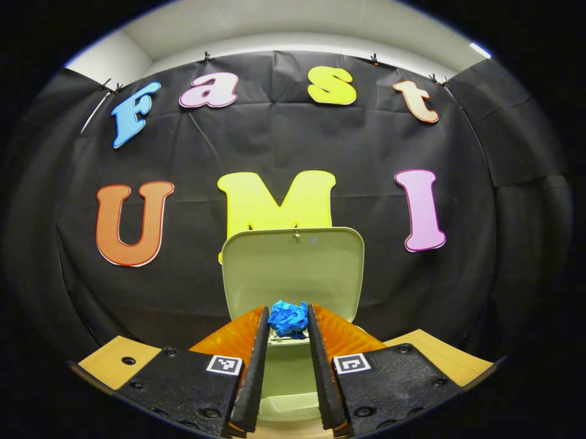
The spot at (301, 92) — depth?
Roughly 24.1 inches from the viewpoint.
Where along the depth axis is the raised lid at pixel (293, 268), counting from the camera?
Roughly 9.4 inches.
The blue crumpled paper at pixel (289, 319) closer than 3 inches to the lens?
no
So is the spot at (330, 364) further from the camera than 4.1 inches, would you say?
no
